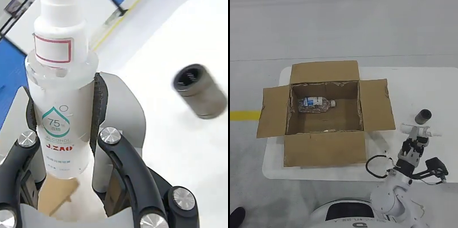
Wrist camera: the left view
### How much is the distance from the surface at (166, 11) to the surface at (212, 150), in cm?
213 centimetres

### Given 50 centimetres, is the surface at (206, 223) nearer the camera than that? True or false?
true

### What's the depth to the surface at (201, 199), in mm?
279 millimetres

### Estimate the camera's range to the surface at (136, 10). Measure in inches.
106 inches

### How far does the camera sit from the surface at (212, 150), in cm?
30 centimetres

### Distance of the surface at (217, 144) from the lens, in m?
0.30 metres

